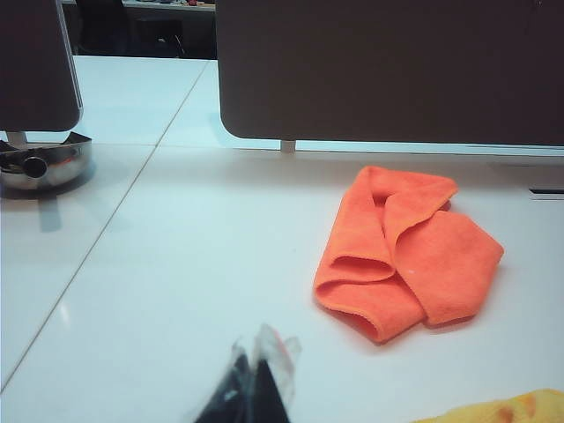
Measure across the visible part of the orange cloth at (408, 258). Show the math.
Actual size ≈ 14.5 cm
Endpoints: (332, 231), (488, 286)
Apparent size = sqrt((488 - 332)^2 + (286 - 231)^2) = 165 px
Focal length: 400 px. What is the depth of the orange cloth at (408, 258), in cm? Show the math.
Distance = focal length * actual size / apparent size = 400 * 14.5 / 165 = 35.2 cm
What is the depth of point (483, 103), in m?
0.592
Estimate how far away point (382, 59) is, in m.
0.548
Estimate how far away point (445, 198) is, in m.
0.439
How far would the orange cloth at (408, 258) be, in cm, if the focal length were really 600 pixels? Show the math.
Distance = focal length * actual size / apparent size = 600 * 14.5 / 165 = 52.7 cm
